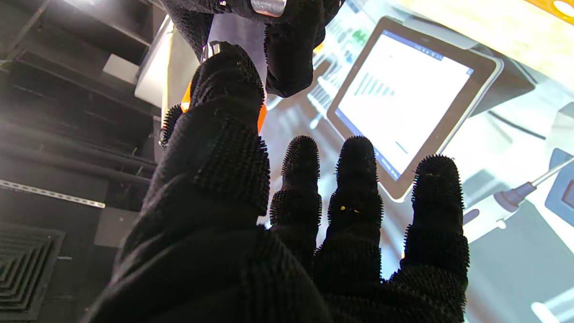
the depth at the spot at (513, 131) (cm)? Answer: 52.9
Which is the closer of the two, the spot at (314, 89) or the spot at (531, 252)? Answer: spot at (531, 252)
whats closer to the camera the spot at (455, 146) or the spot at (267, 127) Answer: spot at (455, 146)
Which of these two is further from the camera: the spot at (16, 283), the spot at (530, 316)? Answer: spot at (16, 283)
